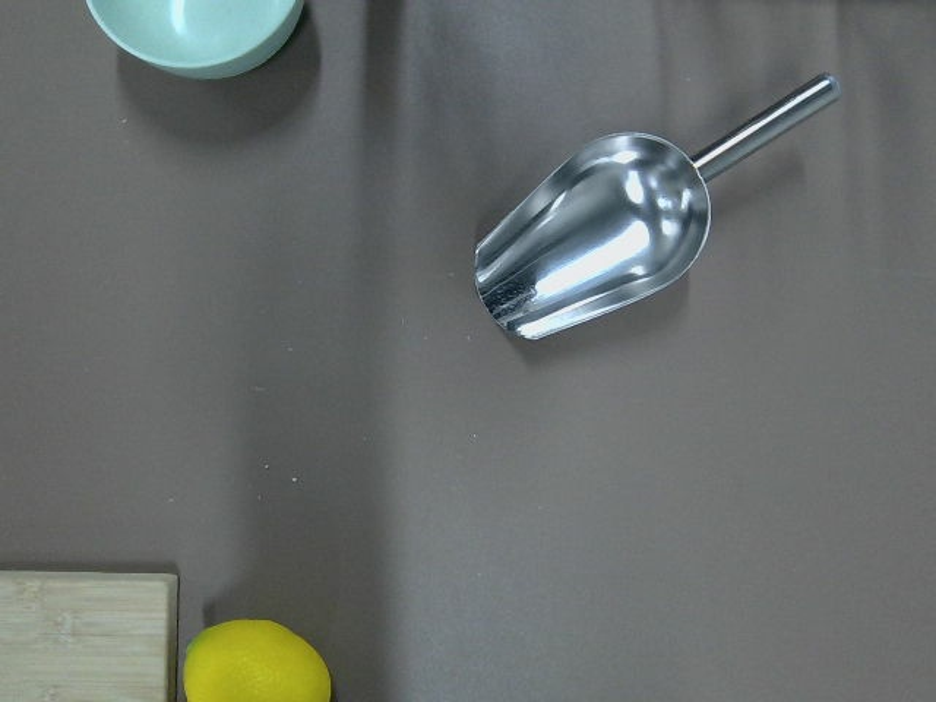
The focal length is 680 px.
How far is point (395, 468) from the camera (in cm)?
43.2
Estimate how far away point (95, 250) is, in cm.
44.3
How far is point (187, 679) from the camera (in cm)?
38.2
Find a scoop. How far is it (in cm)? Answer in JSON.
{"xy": [612, 227], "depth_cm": 41.8}
